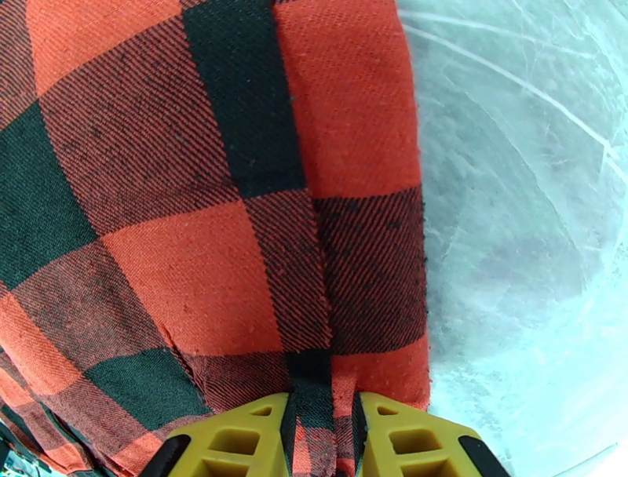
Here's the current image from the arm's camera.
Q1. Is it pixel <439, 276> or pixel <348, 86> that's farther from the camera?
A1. Pixel <439, 276>.

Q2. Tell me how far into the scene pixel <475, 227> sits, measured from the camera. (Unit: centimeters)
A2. 8 centimeters.

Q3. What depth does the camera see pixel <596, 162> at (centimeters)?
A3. 7 centimeters.

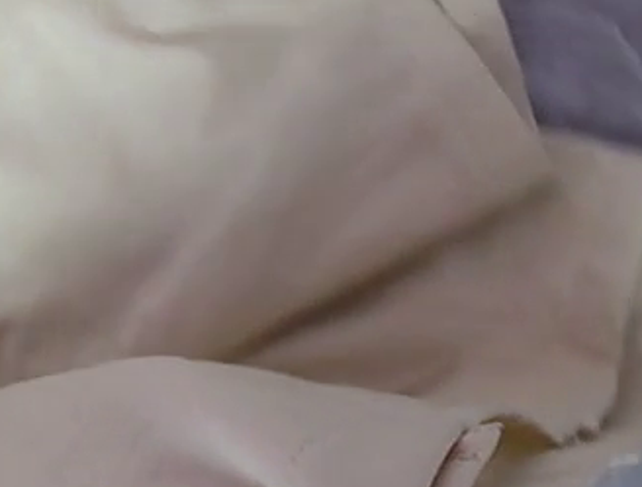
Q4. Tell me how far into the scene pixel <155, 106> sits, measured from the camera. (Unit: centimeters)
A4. 34 centimeters.

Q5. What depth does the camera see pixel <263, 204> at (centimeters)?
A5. 33 centimeters.

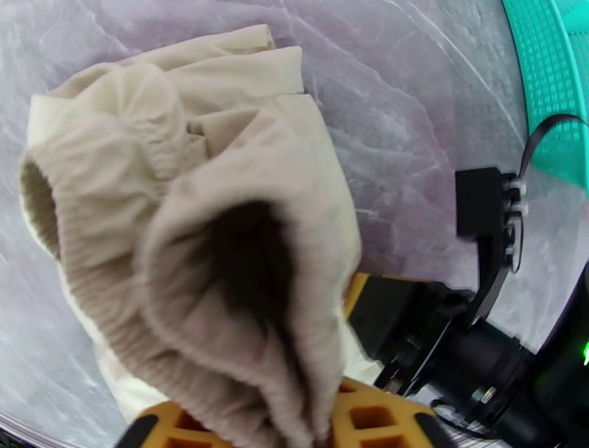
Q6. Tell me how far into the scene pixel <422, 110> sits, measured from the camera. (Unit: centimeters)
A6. 23 centimeters.

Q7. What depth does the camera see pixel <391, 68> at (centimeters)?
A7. 22 centimeters.

